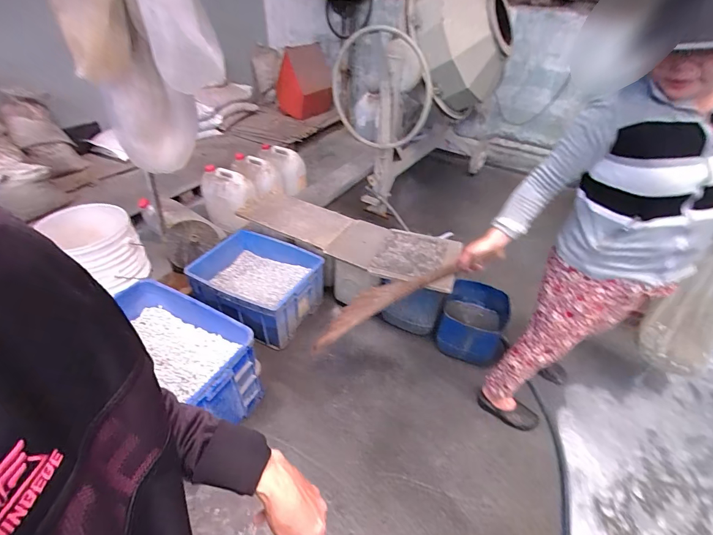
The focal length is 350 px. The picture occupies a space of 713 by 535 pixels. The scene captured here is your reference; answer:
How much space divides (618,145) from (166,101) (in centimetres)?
149.6

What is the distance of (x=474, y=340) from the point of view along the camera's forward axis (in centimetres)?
159.4

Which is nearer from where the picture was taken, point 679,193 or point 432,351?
point 679,193

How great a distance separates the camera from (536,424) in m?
1.439

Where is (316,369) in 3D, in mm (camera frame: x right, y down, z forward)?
(-179, 457, 1577)

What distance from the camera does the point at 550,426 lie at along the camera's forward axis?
144.4 cm

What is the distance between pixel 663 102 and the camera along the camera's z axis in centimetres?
80.9

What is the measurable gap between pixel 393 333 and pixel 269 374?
620 millimetres

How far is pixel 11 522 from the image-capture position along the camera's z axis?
5.94 inches

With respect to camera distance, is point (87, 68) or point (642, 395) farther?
point (642, 395)

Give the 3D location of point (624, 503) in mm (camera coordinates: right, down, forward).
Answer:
(953, 840, 1255)

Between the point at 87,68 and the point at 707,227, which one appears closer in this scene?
the point at 707,227

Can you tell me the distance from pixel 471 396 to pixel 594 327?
0.571 metres

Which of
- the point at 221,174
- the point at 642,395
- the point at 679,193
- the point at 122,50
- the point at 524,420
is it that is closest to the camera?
the point at 679,193

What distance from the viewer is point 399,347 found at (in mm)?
1722

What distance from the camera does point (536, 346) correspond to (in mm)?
1225

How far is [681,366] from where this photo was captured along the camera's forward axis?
1425 mm

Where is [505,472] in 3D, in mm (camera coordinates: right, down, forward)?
(560, 770, 1326)

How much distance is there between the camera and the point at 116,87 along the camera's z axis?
49.71 inches

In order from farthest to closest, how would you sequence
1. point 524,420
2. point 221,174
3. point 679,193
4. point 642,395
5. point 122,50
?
point 221,174 > point 642,395 > point 524,420 > point 122,50 > point 679,193

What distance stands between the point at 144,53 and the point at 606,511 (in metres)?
2.277

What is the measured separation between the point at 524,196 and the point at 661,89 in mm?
358

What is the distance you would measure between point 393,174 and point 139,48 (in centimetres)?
159.2
